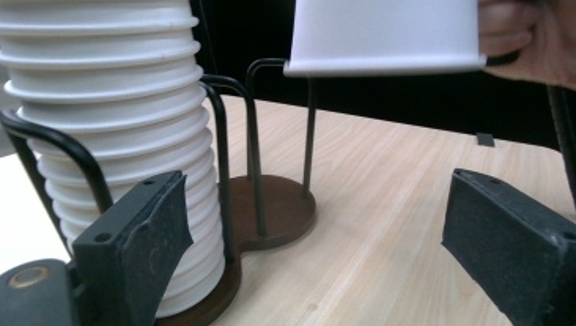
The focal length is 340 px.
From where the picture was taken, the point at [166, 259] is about 8.4 centimeters away.
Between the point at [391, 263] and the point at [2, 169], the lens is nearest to the point at [391, 263].
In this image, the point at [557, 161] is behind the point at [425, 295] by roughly 19.4 centimeters.
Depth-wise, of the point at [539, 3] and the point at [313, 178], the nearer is the point at [539, 3].
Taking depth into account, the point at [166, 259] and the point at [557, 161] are 48.9 centimeters apart.
